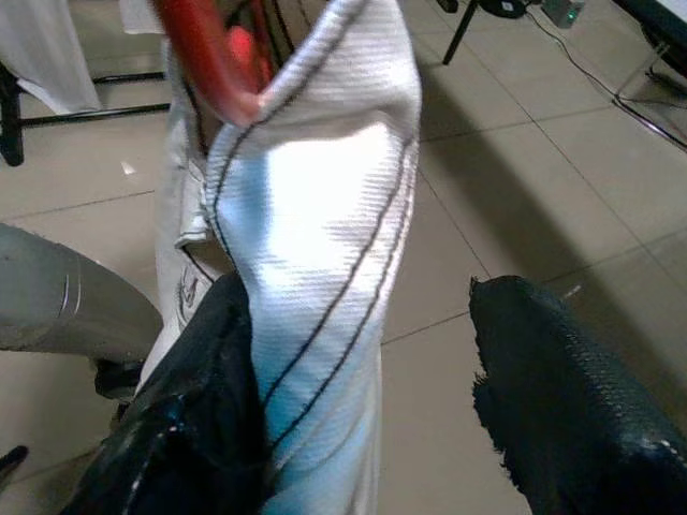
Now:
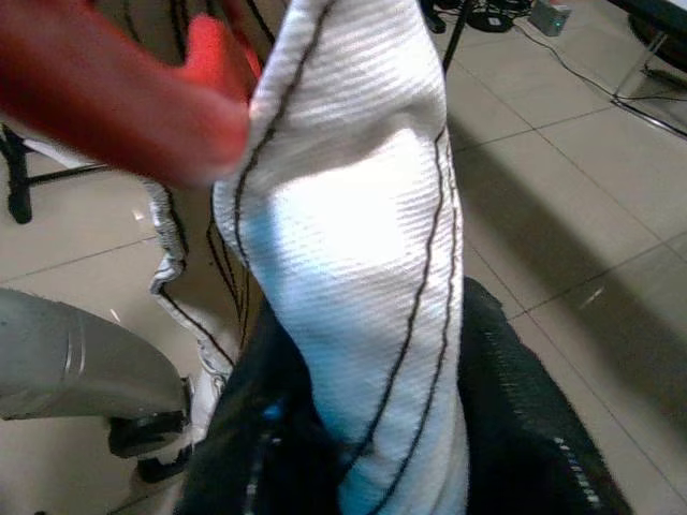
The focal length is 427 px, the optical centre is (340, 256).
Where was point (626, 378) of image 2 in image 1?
hidden
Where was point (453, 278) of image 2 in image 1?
moved
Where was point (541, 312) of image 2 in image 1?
hidden
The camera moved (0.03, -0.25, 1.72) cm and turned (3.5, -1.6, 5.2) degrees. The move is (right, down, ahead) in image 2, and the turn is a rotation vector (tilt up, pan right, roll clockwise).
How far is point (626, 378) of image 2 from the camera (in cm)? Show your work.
Same point in image 1: hidden, so can't triangulate
Estimated depth ≈ 94.3 cm
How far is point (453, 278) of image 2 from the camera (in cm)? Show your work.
Same point in image 1: it moved, so can't triangulate
Estimated depth ≈ 6.2 cm
